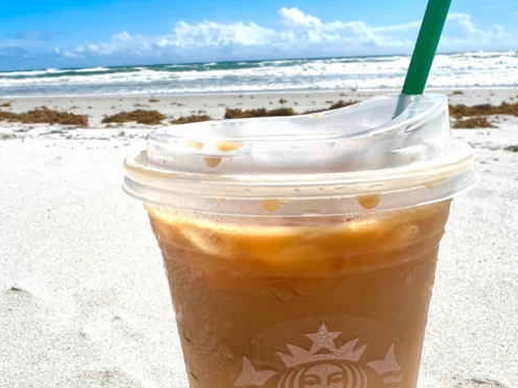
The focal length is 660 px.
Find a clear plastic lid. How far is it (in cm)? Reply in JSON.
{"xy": [306, 160], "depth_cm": 18.1}
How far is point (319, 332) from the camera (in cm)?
18.5
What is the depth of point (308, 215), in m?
0.173
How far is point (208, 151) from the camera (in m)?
0.185
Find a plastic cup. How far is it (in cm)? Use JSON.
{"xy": [304, 306], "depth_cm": 18.3}
